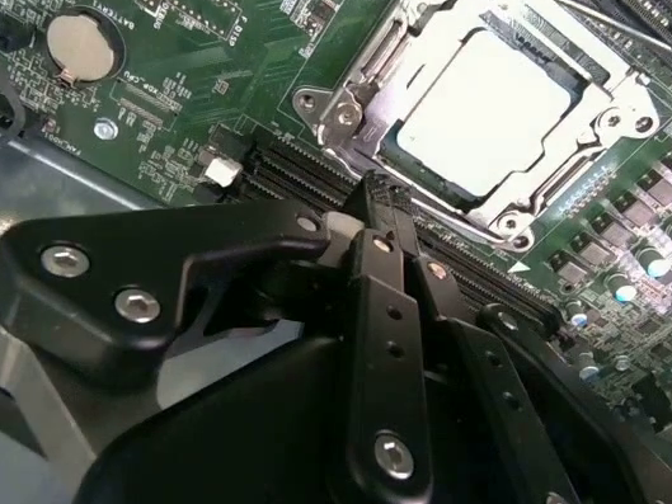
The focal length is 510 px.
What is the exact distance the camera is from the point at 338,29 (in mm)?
148

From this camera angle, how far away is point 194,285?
87 mm

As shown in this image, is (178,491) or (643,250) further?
(643,250)

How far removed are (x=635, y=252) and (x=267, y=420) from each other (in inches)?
6.77

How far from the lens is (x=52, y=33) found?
0.147 m

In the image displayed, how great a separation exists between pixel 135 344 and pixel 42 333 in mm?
13

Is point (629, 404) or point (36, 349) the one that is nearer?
point (36, 349)

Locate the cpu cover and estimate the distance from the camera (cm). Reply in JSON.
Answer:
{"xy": [498, 189], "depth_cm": 16.8}

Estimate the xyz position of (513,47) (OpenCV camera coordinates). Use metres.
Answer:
(0.051, -0.059, 0.143)

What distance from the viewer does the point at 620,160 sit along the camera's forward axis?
0.548 ft

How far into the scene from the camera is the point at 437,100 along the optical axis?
151mm

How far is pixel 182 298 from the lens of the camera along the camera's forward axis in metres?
0.076

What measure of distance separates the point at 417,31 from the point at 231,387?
4.54 inches

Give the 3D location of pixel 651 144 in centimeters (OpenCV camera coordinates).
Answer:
(10.5, -3.6, 16.3)

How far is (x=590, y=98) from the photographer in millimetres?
149

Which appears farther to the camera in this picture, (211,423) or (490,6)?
(490,6)

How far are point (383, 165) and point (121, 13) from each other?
93 mm

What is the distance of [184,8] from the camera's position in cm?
14.7
